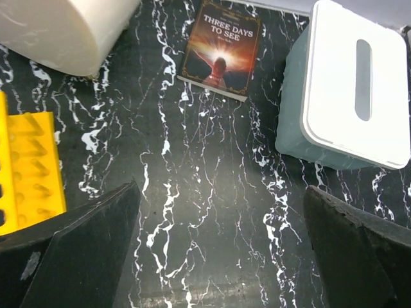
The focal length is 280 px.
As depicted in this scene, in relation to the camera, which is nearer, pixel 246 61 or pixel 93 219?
pixel 93 219

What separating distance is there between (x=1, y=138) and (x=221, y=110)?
353 mm

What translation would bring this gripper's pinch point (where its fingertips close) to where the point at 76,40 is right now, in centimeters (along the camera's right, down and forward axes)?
(-17.3, -16.7, 22.0)

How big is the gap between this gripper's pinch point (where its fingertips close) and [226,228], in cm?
36.7

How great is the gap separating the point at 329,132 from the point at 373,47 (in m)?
0.219

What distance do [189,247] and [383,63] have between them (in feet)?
1.595

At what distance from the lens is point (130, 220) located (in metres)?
0.142

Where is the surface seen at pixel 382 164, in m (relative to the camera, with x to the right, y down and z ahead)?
(0.294, 0.018, 0.439)

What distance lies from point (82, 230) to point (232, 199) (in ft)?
1.420

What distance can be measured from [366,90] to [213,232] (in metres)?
0.366

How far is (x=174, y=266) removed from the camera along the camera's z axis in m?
0.457

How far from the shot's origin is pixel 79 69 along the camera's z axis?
44.3 cm

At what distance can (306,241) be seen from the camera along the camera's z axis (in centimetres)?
52.9

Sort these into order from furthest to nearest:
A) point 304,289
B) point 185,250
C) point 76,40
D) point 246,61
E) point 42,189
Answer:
point 246,61
point 304,289
point 185,250
point 42,189
point 76,40

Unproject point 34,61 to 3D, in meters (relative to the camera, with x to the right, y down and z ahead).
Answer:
(-0.289, -0.156, 0.488)

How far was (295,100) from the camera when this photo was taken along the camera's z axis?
511 mm

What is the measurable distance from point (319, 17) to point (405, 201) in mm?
467

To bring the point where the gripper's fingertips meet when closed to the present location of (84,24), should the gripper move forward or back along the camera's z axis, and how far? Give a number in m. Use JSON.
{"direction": "forward", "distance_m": 0.183}

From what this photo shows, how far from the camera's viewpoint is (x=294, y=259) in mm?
512

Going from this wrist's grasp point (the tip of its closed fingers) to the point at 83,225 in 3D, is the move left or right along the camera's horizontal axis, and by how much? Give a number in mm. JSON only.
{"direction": "left", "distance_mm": 48}

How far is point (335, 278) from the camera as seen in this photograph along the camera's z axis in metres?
0.105

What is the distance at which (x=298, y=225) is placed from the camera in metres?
0.533

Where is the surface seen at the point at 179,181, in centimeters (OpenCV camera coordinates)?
(-4.6, 5.0, 49.6)

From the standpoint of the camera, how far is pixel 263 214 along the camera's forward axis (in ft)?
1.708

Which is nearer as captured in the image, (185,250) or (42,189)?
(42,189)

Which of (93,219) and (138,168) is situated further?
(138,168)

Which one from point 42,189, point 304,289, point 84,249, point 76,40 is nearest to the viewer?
point 84,249
